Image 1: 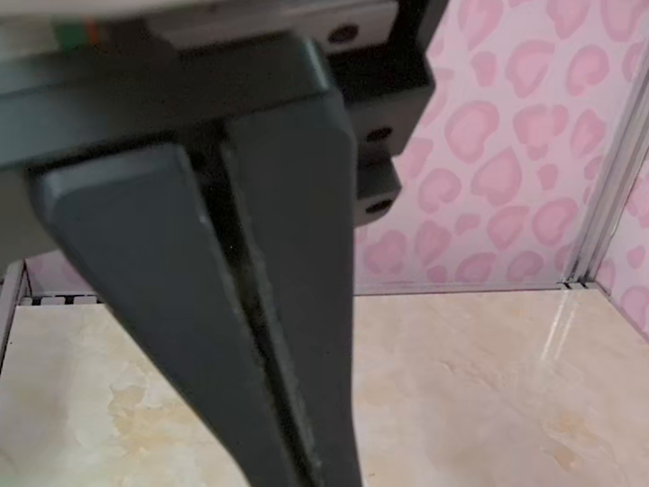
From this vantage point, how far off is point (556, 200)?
82.9 cm

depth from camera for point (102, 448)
50.4 cm

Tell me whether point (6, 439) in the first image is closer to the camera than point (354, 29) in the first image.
no

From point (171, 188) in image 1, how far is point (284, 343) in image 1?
2.7 cm

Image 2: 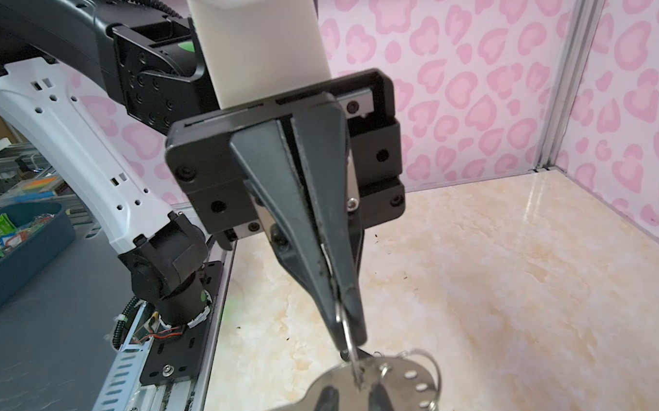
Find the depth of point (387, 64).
65.9 cm

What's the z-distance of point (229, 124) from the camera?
13.5 cm

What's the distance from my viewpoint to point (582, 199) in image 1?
83.4 cm

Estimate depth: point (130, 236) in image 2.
38.2 cm

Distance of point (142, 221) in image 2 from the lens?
39.2 cm

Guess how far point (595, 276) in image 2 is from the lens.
45.8 cm

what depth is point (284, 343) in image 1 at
9.8 cm

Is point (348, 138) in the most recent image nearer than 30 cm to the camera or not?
yes

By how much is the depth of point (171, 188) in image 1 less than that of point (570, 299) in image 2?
33.7 cm

